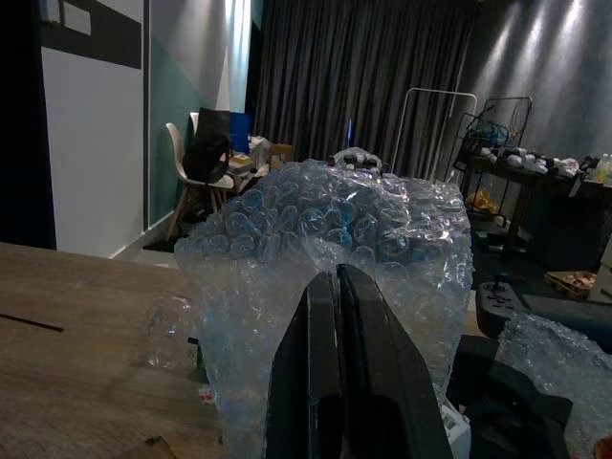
Tell me the distance from the viewpoint to the bubble wrap located at (336, 240).
a: 6.2 centimetres
b: 13.4 centimetres
b
How far is it from the point at (455, 287) over to the point at (313, 265)?
a: 1.3 centimetres
b: 0.7 centimetres
c: 2.5 centimetres
d: 4.8 centimetres
d
Depth to the point at (95, 421), please.
a: 30.3 centimetres
b: 43.6 centimetres
a
What's the camera's distance to the point at (435, 329)?
a: 45.5 centimetres
b: 87.7 centimetres
c: 23.7 centimetres
d: 12.3 centimetres
d
